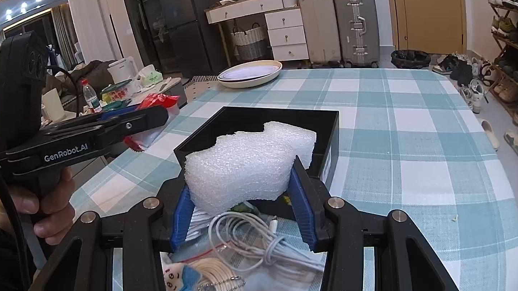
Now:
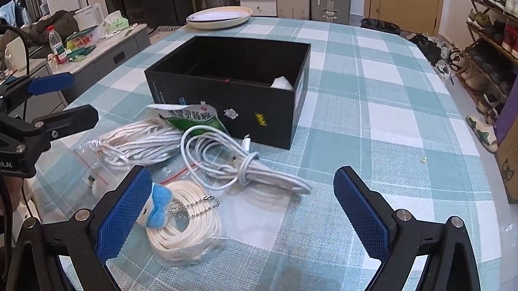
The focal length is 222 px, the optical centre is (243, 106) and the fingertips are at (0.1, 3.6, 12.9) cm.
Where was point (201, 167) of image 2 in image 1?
[230, 247]
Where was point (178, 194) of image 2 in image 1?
[208, 271]
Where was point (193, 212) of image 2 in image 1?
[220, 289]
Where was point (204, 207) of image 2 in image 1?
[230, 286]
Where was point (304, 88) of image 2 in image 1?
[334, 154]
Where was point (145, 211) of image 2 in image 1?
[175, 288]
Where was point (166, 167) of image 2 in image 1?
[197, 243]
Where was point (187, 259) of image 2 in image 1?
out of view
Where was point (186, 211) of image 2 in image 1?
[214, 288]
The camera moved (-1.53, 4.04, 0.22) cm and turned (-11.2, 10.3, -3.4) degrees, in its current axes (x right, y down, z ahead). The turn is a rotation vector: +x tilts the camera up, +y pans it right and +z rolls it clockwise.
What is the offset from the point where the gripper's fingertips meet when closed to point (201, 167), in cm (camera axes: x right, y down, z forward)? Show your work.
Same point in image 1: (230, 247)
Lens distortion: too large to triangulate
Estimated depth ≈ 19.6 cm
Right of the camera ≈ -3.9 cm
Down from the camera ≈ 5.6 cm
From the fingertips = (right, down, depth) - fingertips = (-3.9, 5.6, 19.6) - (0.1, 3.6, 12.9) = (-4.0, 2.0, 6.7) cm
Would closing now pinch that exact spot? no
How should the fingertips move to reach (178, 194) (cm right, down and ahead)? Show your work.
Same point in image 1: (208, 271)
Lens distortion: too large to triangulate
Estimated depth ≈ 17.4 cm
Right of the camera ≈ -5.5 cm
Down from the camera ≈ 7.5 cm
From the fingertips = (right, down, depth) - fingertips = (-5.5, 7.5, 17.4) - (0.1, 3.6, 12.9) = (-5.6, 3.9, 4.5) cm
Would closing now pinch that exact spot? no
